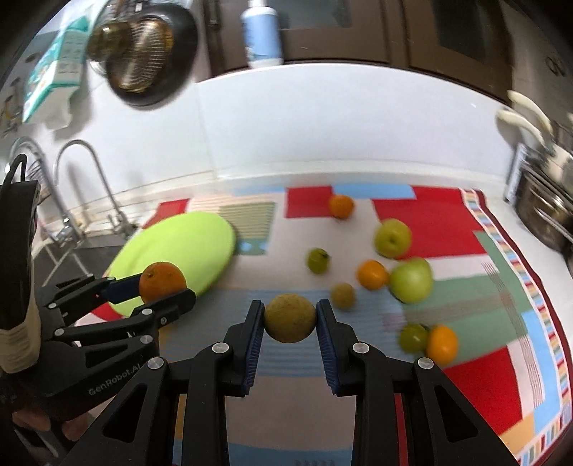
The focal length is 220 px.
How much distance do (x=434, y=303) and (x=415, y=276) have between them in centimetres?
5.5

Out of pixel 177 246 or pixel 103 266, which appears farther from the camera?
pixel 103 266

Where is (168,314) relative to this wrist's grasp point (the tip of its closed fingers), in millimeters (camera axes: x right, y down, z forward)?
(-84, 10, 0)

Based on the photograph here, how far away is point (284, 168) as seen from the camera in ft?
1.342

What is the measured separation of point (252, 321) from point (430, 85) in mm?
467

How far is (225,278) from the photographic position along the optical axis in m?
0.272

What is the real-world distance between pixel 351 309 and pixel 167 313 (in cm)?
17.6

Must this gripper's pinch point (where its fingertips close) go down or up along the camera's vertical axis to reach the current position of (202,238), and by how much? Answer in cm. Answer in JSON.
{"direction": "up", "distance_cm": 4.9}

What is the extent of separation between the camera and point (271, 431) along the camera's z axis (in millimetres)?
134

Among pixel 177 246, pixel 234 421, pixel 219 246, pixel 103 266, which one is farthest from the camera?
pixel 103 266

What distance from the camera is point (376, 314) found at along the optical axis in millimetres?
211

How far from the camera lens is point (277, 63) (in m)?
0.294

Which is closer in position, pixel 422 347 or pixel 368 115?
pixel 422 347

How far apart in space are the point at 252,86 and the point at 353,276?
0.349 meters

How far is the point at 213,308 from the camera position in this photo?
9.31 inches

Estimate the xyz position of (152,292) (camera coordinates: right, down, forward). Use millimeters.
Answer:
(-101, 34, 138)

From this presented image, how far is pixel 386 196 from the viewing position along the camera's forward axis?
0.374 meters

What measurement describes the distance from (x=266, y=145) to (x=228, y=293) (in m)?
0.281

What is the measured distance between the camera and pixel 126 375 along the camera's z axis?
0.069 metres

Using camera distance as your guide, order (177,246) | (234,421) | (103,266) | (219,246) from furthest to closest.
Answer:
1. (103,266)
2. (177,246)
3. (219,246)
4. (234,421)

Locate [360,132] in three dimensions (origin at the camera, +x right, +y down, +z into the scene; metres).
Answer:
(0.131, -0.211, 0.354)

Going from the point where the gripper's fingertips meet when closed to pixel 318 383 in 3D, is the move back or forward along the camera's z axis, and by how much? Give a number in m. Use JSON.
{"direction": "forward", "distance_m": 0.036}

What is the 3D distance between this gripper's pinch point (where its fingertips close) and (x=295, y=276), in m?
0.136

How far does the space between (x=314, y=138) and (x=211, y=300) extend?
0.322 meters

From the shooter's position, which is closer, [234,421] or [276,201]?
[234,421]

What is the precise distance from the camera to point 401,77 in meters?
0.268

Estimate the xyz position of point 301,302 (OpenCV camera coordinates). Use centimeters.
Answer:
(0.6, 2.8, 10.9)
